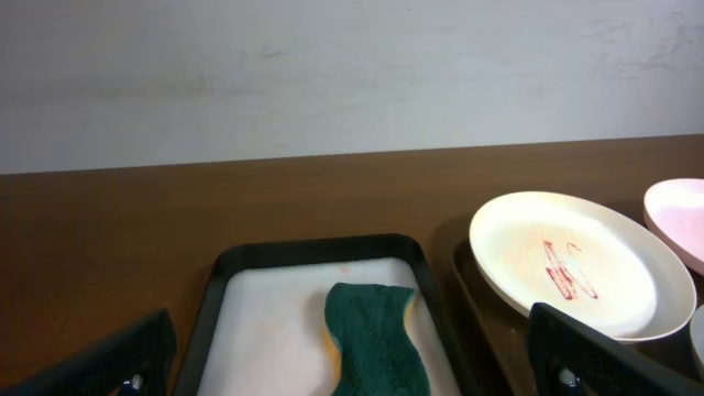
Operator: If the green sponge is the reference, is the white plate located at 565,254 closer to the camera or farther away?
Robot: farther
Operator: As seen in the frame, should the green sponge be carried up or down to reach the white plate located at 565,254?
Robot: up
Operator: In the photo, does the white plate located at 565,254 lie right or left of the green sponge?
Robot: right
